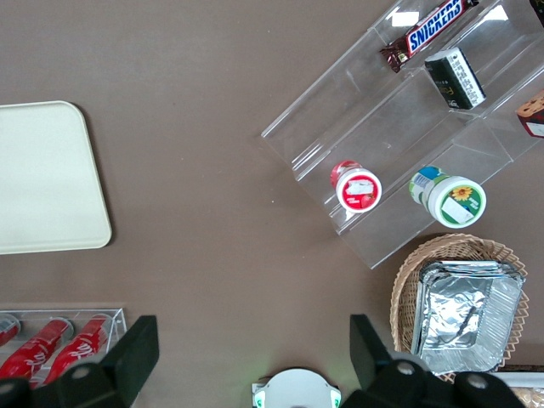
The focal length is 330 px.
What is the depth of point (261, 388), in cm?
70.1
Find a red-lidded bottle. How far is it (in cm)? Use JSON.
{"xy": [356, 186], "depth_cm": 40.3}
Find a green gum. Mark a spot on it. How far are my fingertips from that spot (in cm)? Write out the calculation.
Where the fingertips would meet: pixel (255, 317), depth ≈ 15.5 cm
Green gum: pixel (450, 197), depth ≈ 34.2 cm
Forward = object depth - fingertip depth = 34.2 - 15.5 = 18.7 cm
Right of the fingertips ≈ 19.3 cm
Down from the fingertips ≈ -6.1 cm
Straight-line distance = √(forward² + right² + down²) = √(18.7² + 19.3² + (-6.1)²) = 27.6 cm
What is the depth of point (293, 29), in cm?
50.4
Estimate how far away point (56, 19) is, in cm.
50.5
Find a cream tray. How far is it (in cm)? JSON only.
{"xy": [47, 178], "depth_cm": 58.1}
